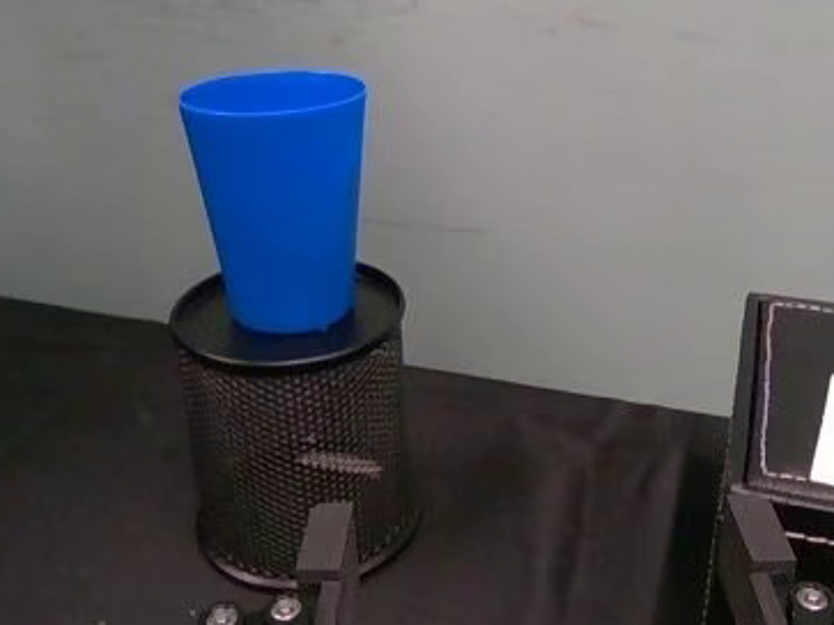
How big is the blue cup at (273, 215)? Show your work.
Real size: about 9.5 cm
Edges: (273, 72), (273, 332)
Size in pixels = 332 - 72 = 260 px
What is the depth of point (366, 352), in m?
0.307
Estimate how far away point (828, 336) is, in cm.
31.6
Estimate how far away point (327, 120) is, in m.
0.286
